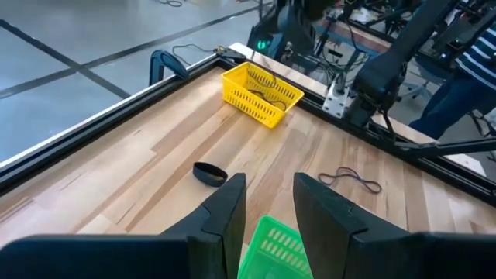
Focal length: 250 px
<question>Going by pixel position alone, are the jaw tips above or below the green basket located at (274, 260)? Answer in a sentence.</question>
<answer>The jaw tips appear above the green basket located at (274, 260) in the frame.</answer>
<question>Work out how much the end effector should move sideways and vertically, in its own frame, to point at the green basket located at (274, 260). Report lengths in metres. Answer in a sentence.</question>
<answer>In the gripper's frame, pointing the fingers straight at the green basket located at (274, 260) calls for a shift of 0.021 m right and 0.191 m down.</answer>
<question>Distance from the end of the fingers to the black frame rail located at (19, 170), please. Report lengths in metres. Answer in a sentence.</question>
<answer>The fingertips are 0.334 m from the black frame rail located at (19, 170).</answer>
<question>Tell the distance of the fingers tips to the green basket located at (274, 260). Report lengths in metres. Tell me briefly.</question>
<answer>About 0.243 m from the green basket located at (274, 260).</answer>
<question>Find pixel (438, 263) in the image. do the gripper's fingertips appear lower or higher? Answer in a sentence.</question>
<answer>The gripper's fingertips are higher in the image.</answer>
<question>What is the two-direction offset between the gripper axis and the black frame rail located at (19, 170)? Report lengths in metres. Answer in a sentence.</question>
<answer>The alignment correction needed for the black frame rail located at (19, 170) in the gripper's frame is 0.280 m left and 0.076 m down.</answer>
